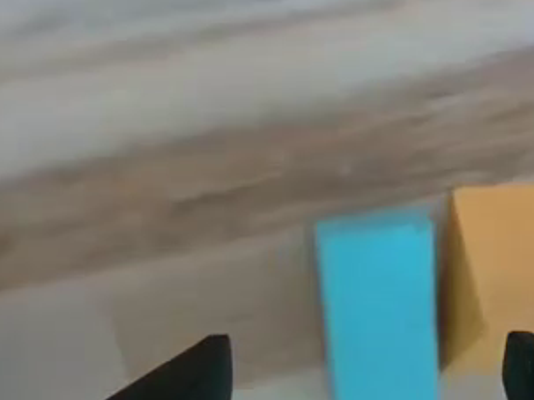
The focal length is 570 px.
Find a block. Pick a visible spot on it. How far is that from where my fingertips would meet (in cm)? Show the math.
Where the fingertips would meet: at (368, 361), depth ~ 11.0 cm
Block: at (374, 247), depth ~ 14.0 cm
Forward = object depth - fingertip depth = 14.0 - 11.0 = 3.0 cm
Right of the fingertips ~ 0.4 cm
Down from the fingertips ~ -2.3 cm
Distance = sqrt(forward**2 + right**2 + down**2) = sqrt(3.0**2 + 0.4**2 + (-2.3)**2) = 3.8 cm
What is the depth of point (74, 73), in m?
0.13
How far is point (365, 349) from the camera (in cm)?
14.9
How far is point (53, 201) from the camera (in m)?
0.14
